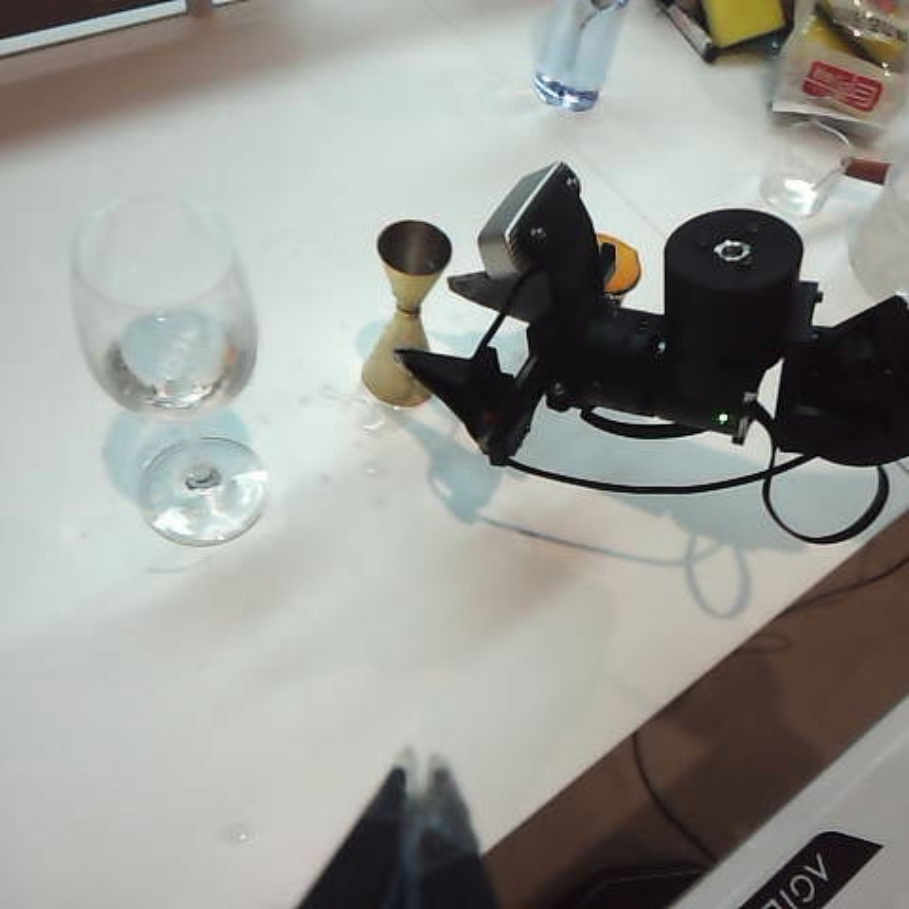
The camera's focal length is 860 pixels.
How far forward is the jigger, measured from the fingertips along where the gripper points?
About 42.9 cm
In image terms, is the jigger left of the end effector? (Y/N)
Y
